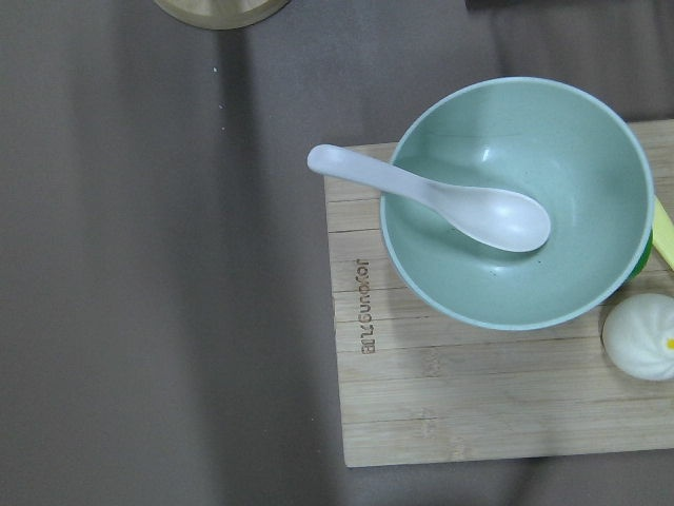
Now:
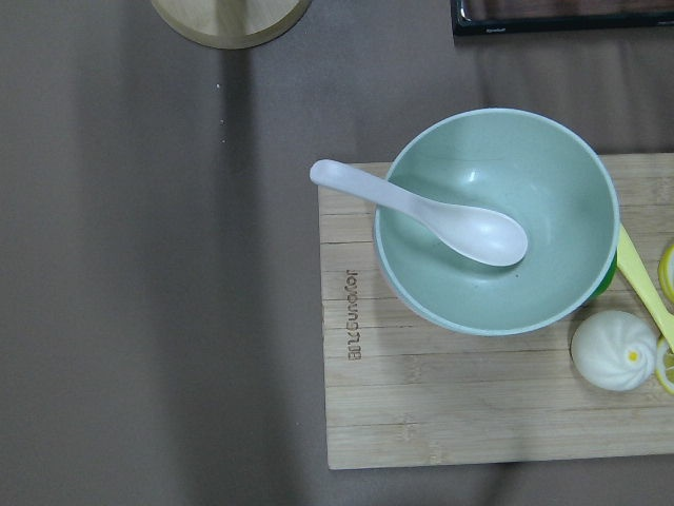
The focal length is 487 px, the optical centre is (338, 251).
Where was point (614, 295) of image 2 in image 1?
[650, 276]
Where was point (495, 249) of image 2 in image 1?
[514, 233]
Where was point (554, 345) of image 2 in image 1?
[583, 332]
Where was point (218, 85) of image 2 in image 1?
[215, 69]
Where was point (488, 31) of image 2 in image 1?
out of view
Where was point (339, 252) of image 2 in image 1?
[348, 241]
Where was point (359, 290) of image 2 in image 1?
[371, 280]
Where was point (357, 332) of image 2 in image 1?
[370, 325]
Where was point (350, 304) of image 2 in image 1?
[361, 295]
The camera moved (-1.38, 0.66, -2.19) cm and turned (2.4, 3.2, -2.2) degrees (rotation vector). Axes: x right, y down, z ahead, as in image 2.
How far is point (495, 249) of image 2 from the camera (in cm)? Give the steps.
Match in image 1: (514, 233)
Lens distortion: small
Without the rotation = (514, 233) rotated by (-2.4, -3.2, 2.2) degrees = (484, 260)
Parallax in x = 484 - 495 = -11 px
Pixels from centre = 484 - 338 = 146 px
Depth = (focal length · move right - pixels from centre · move ahead) / parallax = (487 · (-1.38) - 146 · (-2.19)) / (-11) = (-672.06 - (-319.74)) / (-11) = -352.32 / (-11) = 32.0 cm
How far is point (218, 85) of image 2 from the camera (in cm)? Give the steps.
Match in image 1: (215, 69)
Lens distortion: small
Without the rotation = (215, 69) rotated by (-2.4, -3.2, 2.2) degrees = (194, 84)
Parallax in x = 194 - 218 = -24 px
Pixels from centre = 194 - 338 = -144 px
Depth = (focal length · move right - pixels from centre · move ahead) / parallax = (487 · (-1.38) - (-144) · (-2.19)) / (-24) = (-672.06 - 315.36) / (-24) = -987.42 / (-24) = 41.1 cm
